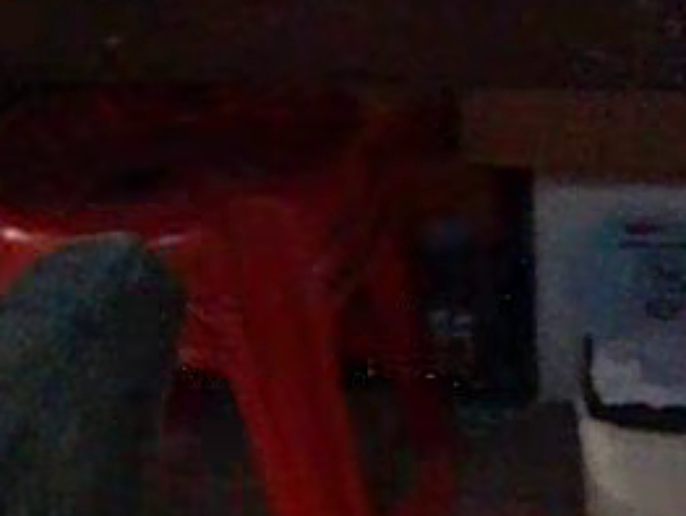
I need to know if the spot at pixel [311, 478] is closer than 70 inches to the camera. Return a boolean. Answer: True
I need to know if the spot at pixel [402, 428] is closer than 80 inches to the camera. Return a boolean. Answer: True
I need to know if the spot at pixel [671, 329] is closer than 70 inches to the camera. Return a boolean. Answer: True
I need to know if the spot at pixel [280, 254] is closer than 15 inches to the camera. Return a boolean. Answer: False
I need to know if the spot at pixel [134, 475] is closer than 7 inches to the camera. Return a boolean. Answer: True
